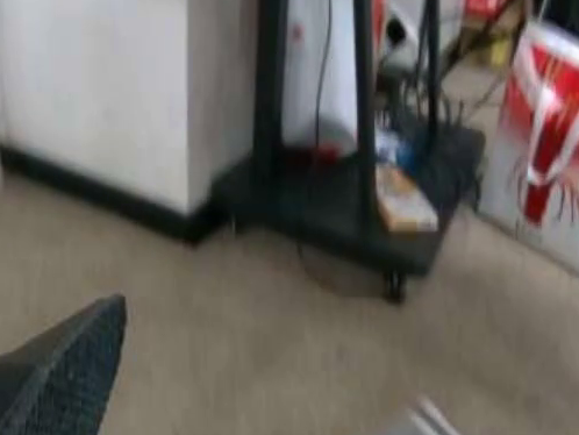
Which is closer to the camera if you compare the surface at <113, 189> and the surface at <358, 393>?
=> surface at <358, 393>
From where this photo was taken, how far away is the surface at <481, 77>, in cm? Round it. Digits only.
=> 210
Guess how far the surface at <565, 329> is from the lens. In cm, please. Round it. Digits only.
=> 93
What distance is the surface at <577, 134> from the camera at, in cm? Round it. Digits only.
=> 103
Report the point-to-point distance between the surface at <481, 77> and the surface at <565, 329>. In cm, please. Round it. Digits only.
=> 130
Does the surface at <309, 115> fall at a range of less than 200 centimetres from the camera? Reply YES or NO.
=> YES
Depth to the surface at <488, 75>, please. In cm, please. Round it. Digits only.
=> 214
